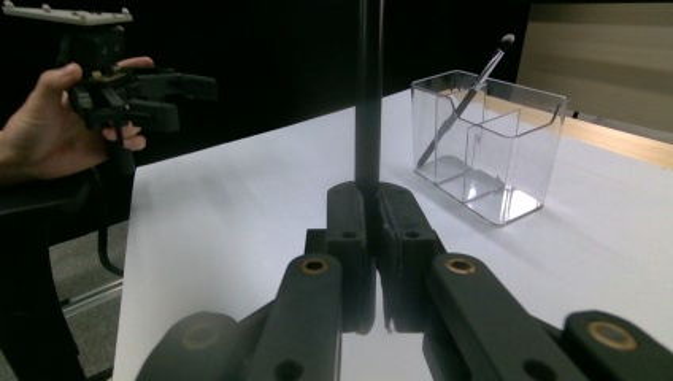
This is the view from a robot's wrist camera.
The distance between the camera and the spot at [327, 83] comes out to 92.7 centimetres.
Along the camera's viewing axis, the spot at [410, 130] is 48.3 centimetres out.
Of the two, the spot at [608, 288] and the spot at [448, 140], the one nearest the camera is the spot at [608, 288].
